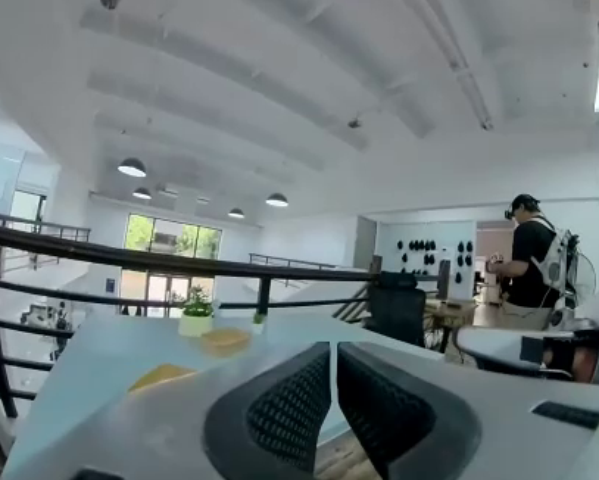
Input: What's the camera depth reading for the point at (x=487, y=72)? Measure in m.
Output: 1.69 metres.
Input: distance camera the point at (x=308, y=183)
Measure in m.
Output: 5.91 metres.
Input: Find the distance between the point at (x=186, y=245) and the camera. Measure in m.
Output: 6.42 metres.
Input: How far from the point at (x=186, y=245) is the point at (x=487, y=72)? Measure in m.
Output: 7.63 metres.
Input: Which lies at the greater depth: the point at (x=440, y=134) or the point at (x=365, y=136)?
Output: The point at (x=365, y=136).
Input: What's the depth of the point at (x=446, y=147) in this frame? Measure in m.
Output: 3.12 metres.
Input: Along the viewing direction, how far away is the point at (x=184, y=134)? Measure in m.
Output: 4.56 metres.
